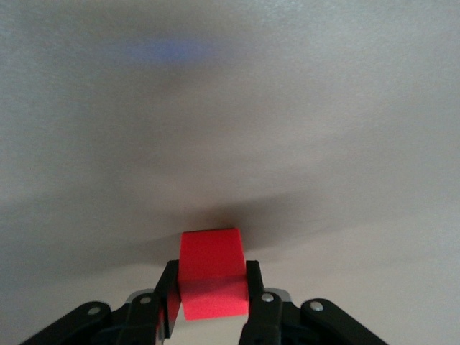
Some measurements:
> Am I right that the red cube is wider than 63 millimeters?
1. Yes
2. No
2.
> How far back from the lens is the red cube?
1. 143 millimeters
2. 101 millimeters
1.
